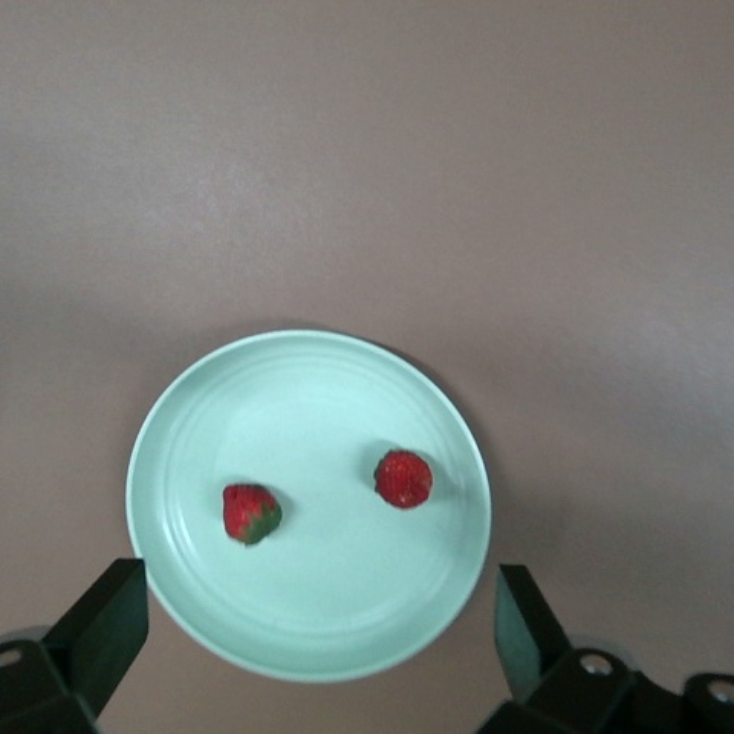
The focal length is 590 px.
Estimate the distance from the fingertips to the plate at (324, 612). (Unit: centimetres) 20.0 cm
